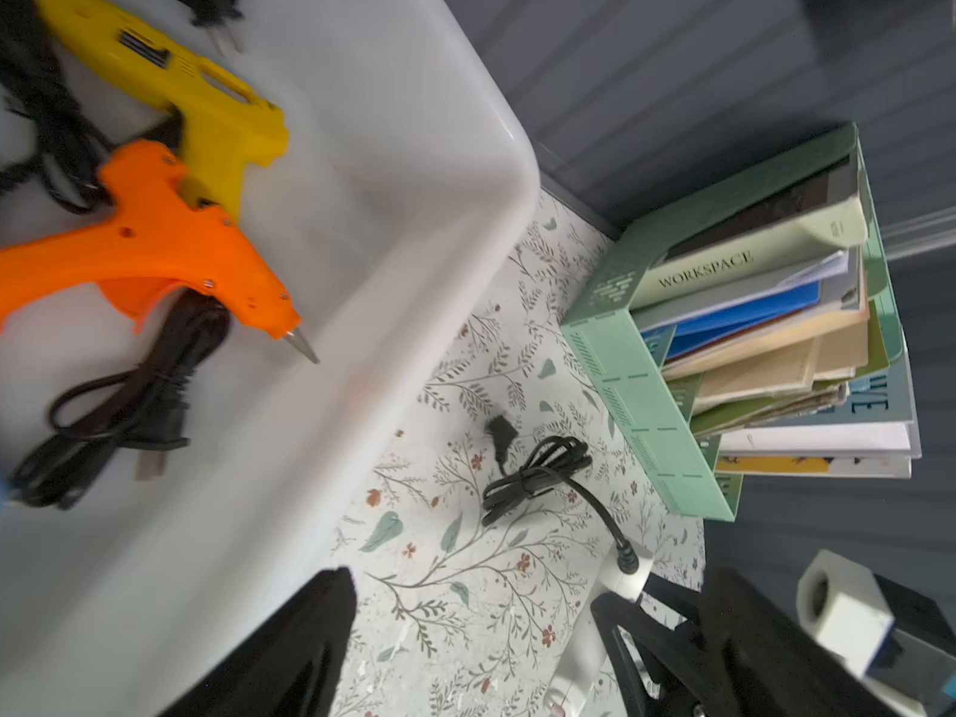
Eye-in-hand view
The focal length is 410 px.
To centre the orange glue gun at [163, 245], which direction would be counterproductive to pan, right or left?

Right

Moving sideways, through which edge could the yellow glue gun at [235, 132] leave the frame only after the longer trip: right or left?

Right

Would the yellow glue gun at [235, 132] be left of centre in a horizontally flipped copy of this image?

No

